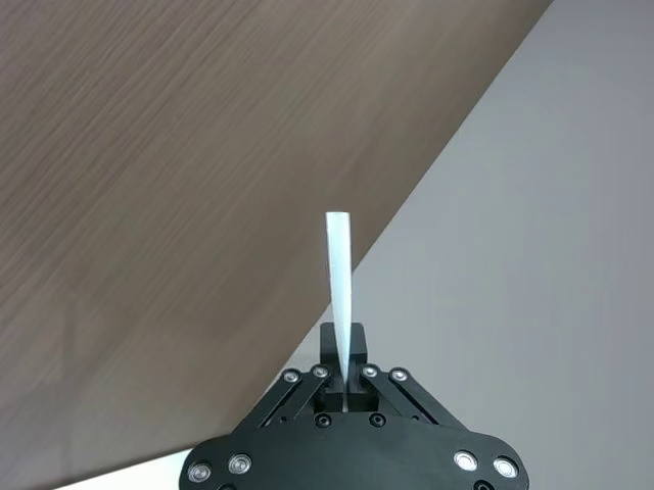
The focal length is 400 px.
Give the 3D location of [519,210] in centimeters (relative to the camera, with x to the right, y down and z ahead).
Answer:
(34.7, -7.1, 72.6)

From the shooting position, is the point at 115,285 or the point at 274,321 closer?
the point at 115,285

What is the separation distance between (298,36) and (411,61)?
225mm

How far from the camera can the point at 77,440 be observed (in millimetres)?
366

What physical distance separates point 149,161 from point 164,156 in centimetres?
1.1

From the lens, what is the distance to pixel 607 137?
28.44 inches

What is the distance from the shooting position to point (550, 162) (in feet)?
2.41

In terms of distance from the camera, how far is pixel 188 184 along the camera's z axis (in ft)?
0.99

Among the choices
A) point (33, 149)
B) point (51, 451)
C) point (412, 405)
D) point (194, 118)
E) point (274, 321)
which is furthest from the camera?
point (274, 321)

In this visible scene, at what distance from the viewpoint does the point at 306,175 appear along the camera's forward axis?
0.43 metres

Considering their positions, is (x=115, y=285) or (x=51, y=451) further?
(x=51, y=451)

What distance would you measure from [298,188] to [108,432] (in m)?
0.32

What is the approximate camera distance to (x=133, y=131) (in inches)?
9.52

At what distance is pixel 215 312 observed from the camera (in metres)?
0.44

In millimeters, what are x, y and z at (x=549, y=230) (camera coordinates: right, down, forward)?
(389, -35, 702)

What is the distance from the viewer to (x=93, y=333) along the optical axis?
307mm

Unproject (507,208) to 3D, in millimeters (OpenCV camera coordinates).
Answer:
(328, -75, 733)

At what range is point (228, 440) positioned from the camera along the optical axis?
0.337 ft

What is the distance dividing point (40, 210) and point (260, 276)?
0.888 ft

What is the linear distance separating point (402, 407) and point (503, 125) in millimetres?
785

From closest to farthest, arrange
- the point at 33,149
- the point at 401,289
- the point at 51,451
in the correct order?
the point at 33,149 < the point at 51,451 < the point at 401,289

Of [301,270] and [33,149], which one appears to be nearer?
[33,149]

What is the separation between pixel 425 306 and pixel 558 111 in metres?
0.45
